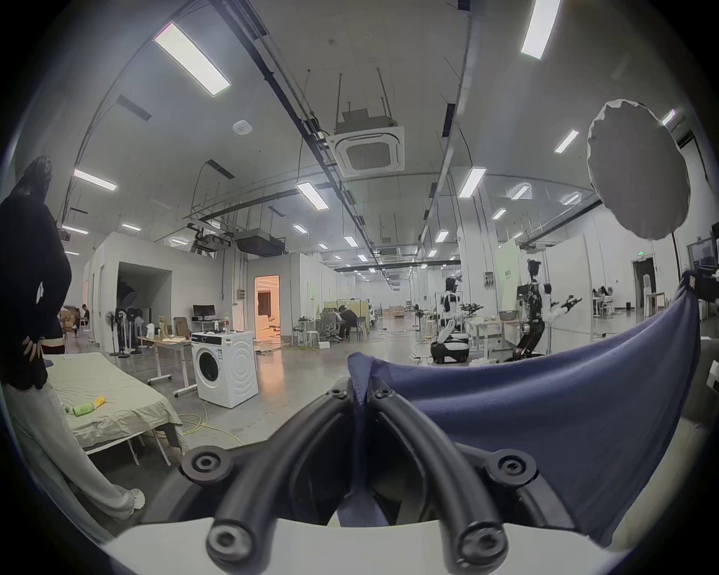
Operator: how far the surface at (309, 134) from the surface at (338, 319)
Roughly is fine.
Robot: 5.3 metres
Operator: hey which is further back, the surface at (309, 134) or the surface at (533, 326)
Robot: the surface at (309, 134)
Operator: depth check: the surface at (445, 113) beyond the surface at (338, 319)? Write 1 for yes and 0 for no.
Robot: 0
